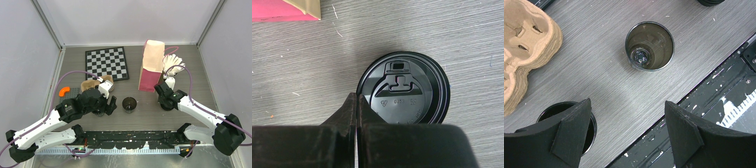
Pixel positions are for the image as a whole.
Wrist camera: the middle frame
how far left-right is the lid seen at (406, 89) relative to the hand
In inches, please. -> right: 1.9 inches
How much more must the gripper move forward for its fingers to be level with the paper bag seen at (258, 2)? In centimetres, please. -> 2.2 centimetres
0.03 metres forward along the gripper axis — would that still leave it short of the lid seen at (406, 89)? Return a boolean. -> false
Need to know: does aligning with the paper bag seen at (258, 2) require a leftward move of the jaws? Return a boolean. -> true
